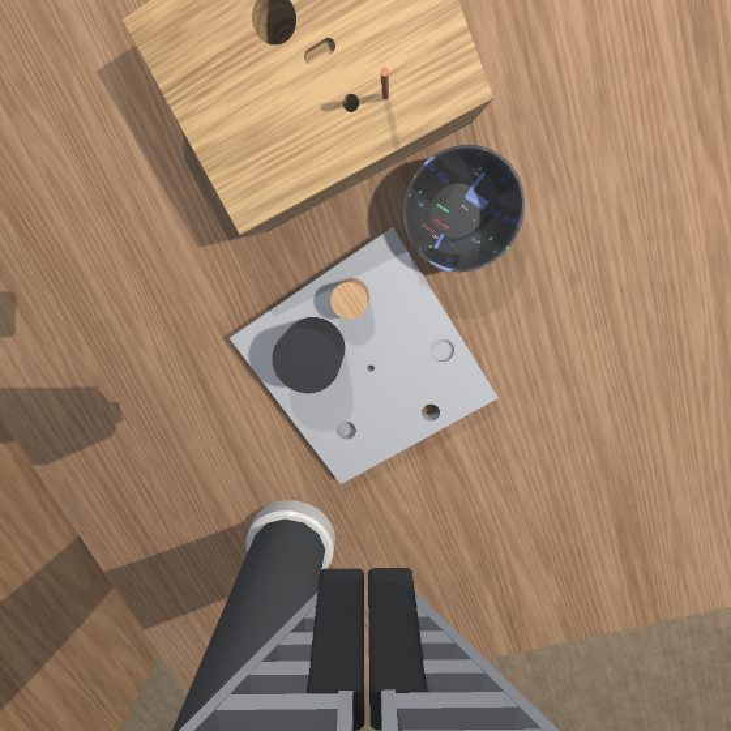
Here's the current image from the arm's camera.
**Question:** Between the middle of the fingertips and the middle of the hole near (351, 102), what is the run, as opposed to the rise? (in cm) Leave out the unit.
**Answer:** 14

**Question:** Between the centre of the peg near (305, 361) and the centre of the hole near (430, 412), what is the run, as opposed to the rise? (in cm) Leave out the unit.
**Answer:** 12

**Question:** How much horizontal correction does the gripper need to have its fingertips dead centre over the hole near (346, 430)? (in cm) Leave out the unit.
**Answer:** 12

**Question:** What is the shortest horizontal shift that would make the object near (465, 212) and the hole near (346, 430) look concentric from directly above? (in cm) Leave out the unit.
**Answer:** 21

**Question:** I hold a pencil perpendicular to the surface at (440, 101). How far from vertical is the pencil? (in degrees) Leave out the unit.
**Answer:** 0

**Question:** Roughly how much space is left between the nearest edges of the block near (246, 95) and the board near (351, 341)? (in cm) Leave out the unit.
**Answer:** 4

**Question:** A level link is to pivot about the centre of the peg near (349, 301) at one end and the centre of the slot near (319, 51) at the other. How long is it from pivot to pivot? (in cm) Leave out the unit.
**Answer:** 16

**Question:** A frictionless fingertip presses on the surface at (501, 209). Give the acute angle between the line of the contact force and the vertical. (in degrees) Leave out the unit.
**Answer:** 51

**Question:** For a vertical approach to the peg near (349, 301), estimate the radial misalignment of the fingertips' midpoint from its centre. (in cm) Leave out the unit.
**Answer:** 3

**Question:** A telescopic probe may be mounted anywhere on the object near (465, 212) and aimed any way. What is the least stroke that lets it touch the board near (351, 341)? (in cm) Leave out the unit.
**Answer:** 1

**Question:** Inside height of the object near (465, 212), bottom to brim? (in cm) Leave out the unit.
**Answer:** 4

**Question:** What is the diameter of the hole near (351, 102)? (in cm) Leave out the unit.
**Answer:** 1

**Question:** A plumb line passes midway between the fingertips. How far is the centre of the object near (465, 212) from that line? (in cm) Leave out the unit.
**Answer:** 9

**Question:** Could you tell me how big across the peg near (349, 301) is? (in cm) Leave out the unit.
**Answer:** 3

